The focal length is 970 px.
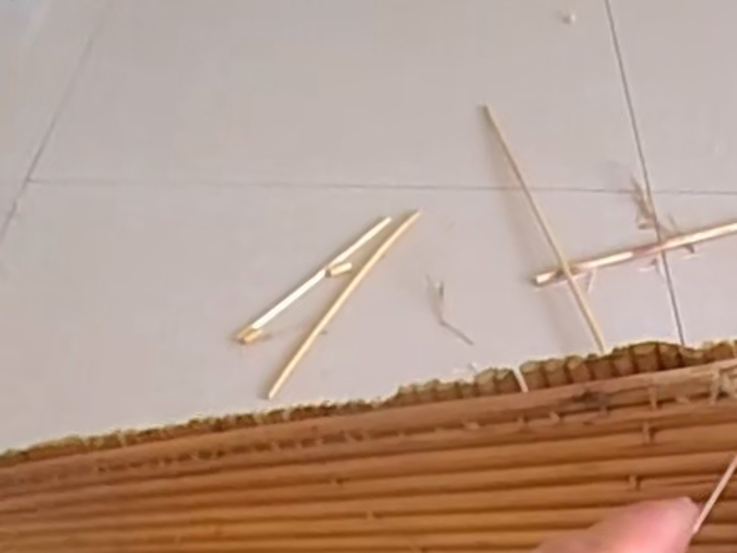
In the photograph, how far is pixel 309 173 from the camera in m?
1.250

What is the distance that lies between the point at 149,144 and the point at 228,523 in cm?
100.2

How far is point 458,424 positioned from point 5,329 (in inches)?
33.56

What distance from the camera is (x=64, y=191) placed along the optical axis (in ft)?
3.964

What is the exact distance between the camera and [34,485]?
0.427m

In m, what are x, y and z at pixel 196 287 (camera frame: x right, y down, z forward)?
(-0.190, 0.012, 1.085)

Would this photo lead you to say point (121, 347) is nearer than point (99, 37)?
Yes

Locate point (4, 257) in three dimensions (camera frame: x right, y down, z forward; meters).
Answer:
(-0.412, -0.022, 1.116)

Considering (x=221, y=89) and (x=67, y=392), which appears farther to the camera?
(x=221, y=89)

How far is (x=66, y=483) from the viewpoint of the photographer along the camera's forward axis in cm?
40.8

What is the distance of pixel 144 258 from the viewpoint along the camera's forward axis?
1107 millimetres

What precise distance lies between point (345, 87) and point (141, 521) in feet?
3.433

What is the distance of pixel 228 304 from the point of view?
107.3cm

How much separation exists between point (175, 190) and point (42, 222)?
0.168m

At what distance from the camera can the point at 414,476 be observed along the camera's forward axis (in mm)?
288

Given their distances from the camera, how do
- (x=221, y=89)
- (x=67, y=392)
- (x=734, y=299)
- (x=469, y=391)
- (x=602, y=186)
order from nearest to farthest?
(x=469, y=391), (x=67, y=392), (x=734, y=299), (x=602, y=186), (x=221, y=89)

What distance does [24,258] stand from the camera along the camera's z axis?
109.2cm

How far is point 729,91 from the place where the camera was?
1332mm

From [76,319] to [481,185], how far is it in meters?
0.503

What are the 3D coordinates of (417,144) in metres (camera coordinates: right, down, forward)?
(0.064, -0.171, 1.265)

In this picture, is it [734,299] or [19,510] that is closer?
[19,510]

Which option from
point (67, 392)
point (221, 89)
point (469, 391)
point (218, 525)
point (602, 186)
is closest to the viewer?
point (469, 391)

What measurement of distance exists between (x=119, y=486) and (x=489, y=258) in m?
0.779
